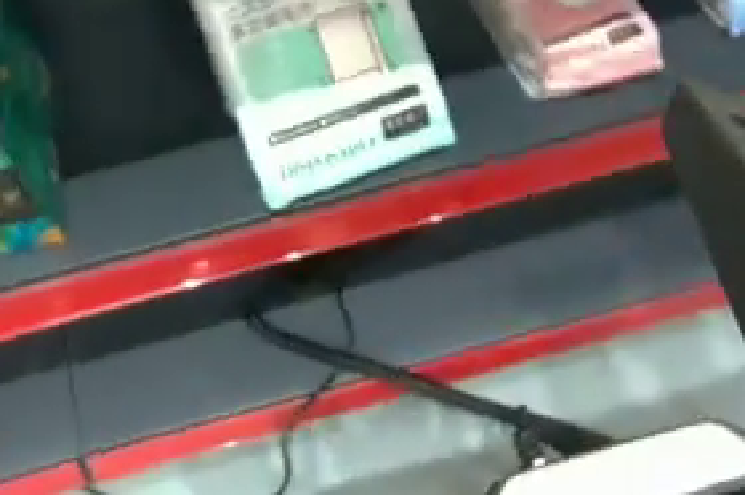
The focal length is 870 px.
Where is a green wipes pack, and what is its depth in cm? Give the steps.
Position in the image: (320, 62)
Edge pixels: (216, 71), (409, 2)
Span in pixels = √((409 - 216)² + (71 - 2)²) = 205 px
Actual span ≈ 17.7 cm
Distance from the camera = focal length × actual span / span in pixels = 870 × 17.7 / 205 = 75.1 cm
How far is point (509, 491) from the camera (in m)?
0.896
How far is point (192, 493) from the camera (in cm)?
110.5
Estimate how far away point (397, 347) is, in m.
1.062
